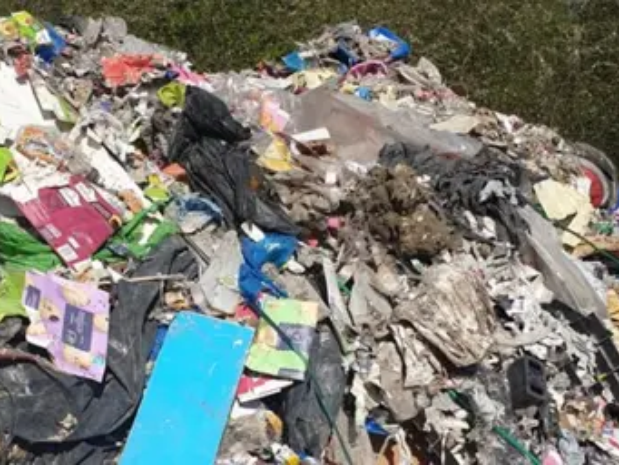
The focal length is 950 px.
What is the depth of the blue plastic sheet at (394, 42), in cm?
616.4
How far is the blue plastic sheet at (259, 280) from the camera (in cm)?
414.5
